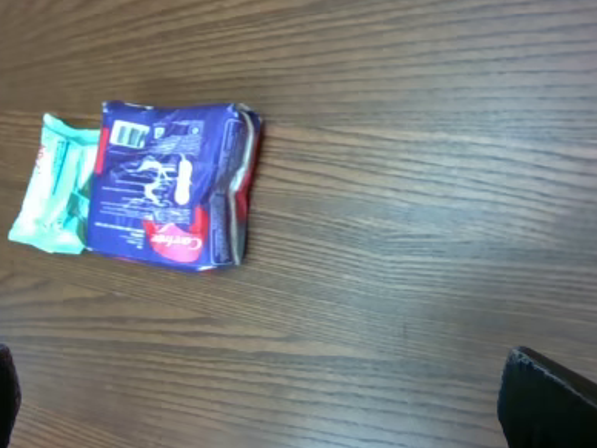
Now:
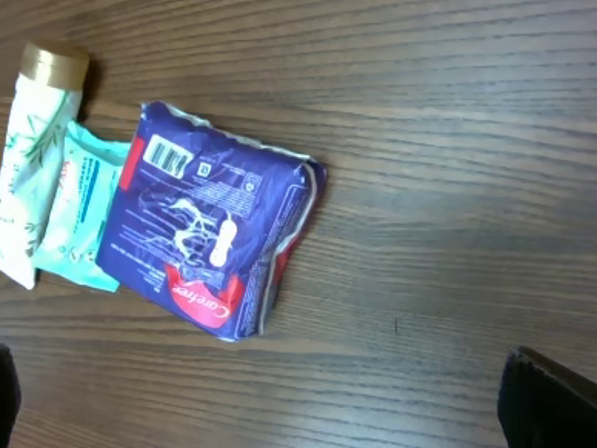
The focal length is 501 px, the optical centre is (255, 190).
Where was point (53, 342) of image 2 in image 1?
[74, 342]
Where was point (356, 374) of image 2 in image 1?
[366, 377]
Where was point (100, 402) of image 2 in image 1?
[116, 402]
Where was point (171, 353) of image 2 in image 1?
[189, 354]
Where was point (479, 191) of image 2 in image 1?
[483, 207]
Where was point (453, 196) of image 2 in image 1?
[460, 211]
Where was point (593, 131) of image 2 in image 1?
[585, 156]
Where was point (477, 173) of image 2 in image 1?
[482, 190]
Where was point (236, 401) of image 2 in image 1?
[249, 401]
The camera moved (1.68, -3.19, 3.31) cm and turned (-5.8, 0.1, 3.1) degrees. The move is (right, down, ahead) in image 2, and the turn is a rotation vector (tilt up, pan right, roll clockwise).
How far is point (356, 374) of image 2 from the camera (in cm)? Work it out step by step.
In image 1: (366, 377)
Lens distortion: small
Corrected for the turn = (366, 377) rotated by (5.8, -0.1, -3.1) degrees = (370, 315)
Shift in y = 315 - 374 = -59 px
Pixels from centre = 315 - 190 = 125 px
Depth = (focal length * move down - pixels from centre * move ahead) / shift = (501 * (-3.19) - 125 * 3.31) / (-59) = (-1598.19 - 413.75) / (-59) = -2011.94 / (-59) = 34.1 cm
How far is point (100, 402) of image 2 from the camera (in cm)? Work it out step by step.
In image 1: (116, 402)
Lens distortion: small
Corrected for the turn = (116, 402) rotated by (5.8, -0.1, -3.1) degrees = (130, 351)
Shift in y = 351 - 402 = -51 px
Pixels from centre = 351 - 190 = 161 px
Depth = (focal length * move down - pixels from centre * move ahead) / shift = (501 * (-3.19) - 161 * 3.31) / (-51) = (-1598.19 - 532.91) / (-51) = -2131.1 / (-51) = 41.8 cm
